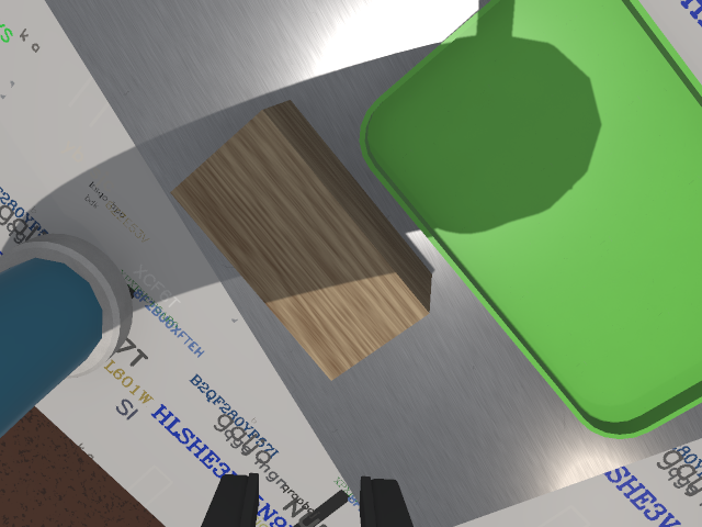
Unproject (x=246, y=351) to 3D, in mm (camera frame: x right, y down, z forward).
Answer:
(-65, 55, 423)

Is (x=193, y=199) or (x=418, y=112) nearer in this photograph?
(x=193, y=199)

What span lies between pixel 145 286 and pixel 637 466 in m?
0.312

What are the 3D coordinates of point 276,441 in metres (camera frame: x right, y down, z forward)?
(-0.048, 0.114, 0.439)

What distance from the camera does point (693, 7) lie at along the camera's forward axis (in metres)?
0.336

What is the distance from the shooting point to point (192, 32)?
0.368m

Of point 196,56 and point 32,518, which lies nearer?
point 196,56

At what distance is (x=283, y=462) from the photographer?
1.454ft

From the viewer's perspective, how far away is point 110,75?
38.1 cm

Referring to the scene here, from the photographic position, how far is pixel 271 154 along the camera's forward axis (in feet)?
1.052

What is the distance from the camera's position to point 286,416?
433 mm

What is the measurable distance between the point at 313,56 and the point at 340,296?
0.425 ft

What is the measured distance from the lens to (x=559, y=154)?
360mm

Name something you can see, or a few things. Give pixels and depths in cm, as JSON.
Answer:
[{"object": "block", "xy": [307, 239], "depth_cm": 33.1}, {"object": "tray", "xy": [589, 204], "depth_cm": 36.5}]

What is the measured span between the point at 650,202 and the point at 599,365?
0.094m

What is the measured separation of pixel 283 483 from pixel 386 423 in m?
0.084

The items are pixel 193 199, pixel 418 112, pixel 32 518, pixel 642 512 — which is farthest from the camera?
pixel 32 518

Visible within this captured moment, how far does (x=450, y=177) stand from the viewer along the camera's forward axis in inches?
14.58
